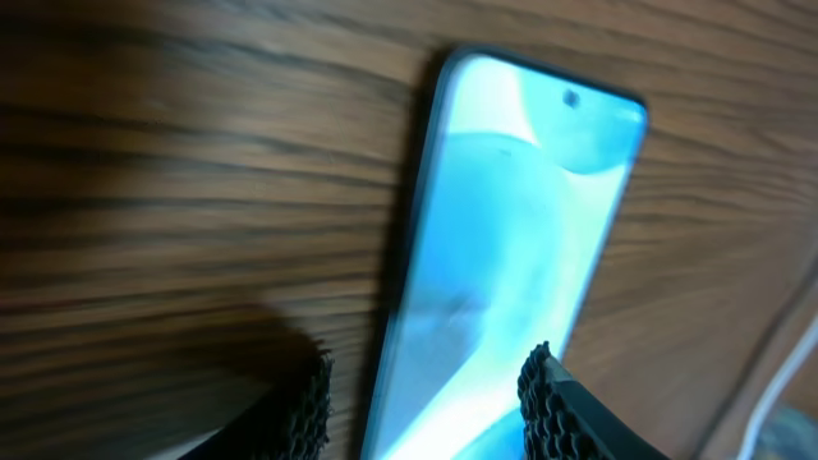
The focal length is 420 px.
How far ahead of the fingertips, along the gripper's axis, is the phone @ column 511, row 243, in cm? 2.0
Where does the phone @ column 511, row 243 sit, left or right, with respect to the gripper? right
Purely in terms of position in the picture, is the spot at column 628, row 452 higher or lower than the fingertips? lower
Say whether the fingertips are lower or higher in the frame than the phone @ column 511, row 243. lower
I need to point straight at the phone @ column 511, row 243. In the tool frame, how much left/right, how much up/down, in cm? 2.6 to the right, 2.5 up
